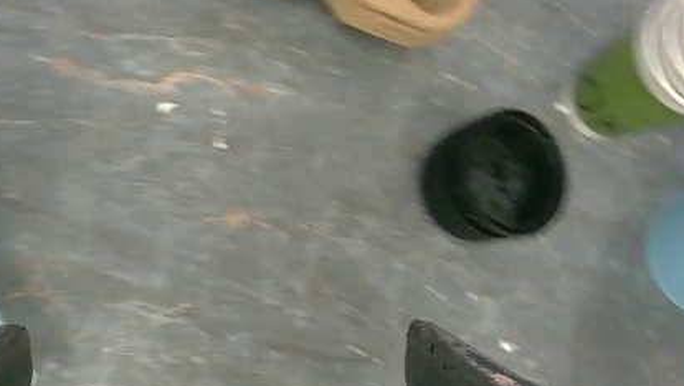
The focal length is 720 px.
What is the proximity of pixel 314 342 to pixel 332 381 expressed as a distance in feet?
0.103

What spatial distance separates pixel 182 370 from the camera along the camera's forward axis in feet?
1.572

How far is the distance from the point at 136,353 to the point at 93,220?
0.322 ft

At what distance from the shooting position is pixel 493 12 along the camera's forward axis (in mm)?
629

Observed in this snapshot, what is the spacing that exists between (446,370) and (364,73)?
1.537 ft

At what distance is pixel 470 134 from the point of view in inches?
20.36

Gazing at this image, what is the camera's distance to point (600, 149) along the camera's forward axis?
63.5 centimetres

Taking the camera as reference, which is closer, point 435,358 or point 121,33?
point 435,358

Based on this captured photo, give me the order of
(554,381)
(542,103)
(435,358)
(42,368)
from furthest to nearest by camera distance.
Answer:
(542,103)
(554,381)
(42,368)
(435,358)

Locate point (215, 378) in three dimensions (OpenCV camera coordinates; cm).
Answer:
(-8.9, 13.0, 48.6)

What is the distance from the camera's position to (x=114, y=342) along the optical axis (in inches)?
18.41

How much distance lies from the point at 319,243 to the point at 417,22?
0.553ft

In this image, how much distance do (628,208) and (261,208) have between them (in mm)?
310

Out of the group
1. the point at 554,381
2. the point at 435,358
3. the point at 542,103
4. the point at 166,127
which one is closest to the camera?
the point at 435,358

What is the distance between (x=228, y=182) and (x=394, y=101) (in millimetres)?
149

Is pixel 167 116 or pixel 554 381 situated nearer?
pixel 167 116

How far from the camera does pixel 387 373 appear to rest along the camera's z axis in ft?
1.737

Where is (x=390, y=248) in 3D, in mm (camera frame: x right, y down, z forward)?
(34, 43, 552)

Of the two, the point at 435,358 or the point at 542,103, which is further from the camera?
the point at 542,103

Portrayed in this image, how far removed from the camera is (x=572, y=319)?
0.592 meters

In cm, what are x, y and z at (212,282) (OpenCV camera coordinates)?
(-9.3, 6.4, 50.0)

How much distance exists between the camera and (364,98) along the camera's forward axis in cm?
57.2

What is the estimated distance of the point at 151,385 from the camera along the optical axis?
0.469 m
